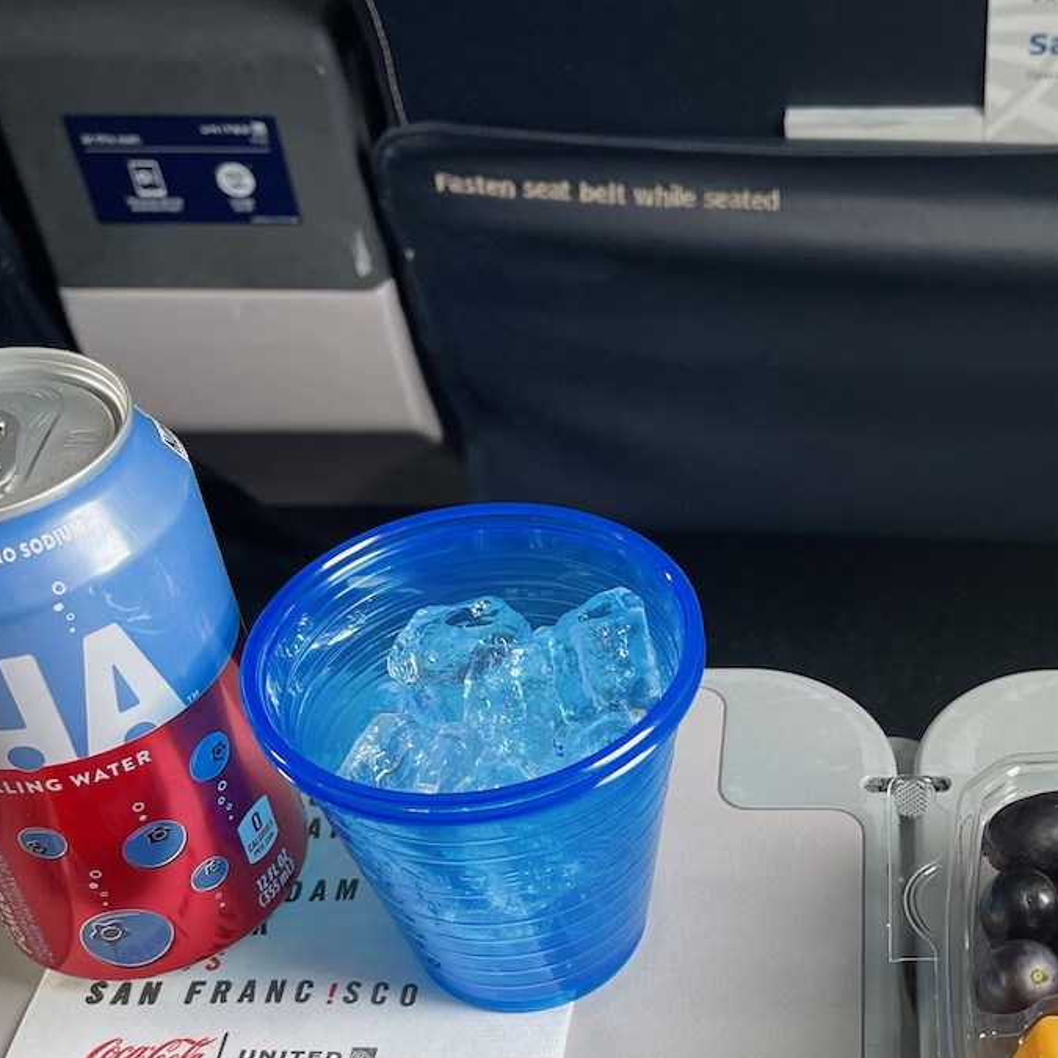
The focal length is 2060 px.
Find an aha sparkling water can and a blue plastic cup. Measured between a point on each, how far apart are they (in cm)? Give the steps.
Aha sparkling water can: pixel (55, 655), depth ≈ 33.6 cm
Blue plastic cup: pixel (507, 844), depth ≈ 35.7 cm
Difference across the image ≈ 7.7 cm
Depth difference = 35.7 − 33.6 = 2.1 cm
Total distance = √(difference across the image² + depth difference²) = √(7.7² + 2.1²) = 8.0 cm
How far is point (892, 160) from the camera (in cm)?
52.4
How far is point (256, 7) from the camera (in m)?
0.52
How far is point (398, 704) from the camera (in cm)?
39.5
